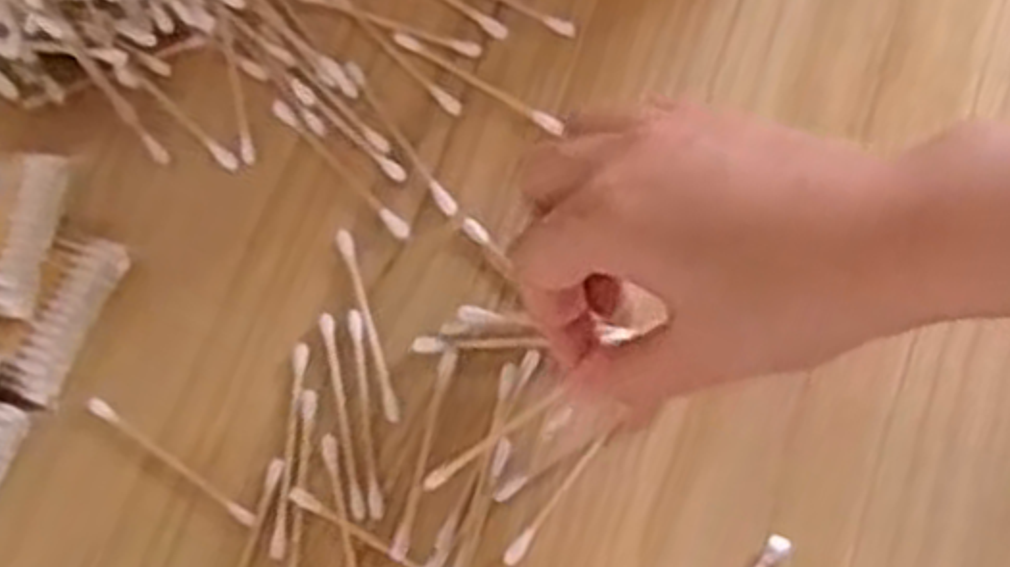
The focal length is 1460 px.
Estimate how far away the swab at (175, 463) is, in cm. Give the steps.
Edge pixels: (85, 402), (255, 527)
Physical span ≈ 6.8 cm
Span in pixels = sqrt((255 - 85)^2 + (527 - 402)^2) = 211 px
Distance from the camera = focal length * physical span / span in pixels = 1460 * 6.8 / 211 = 47.1 cm
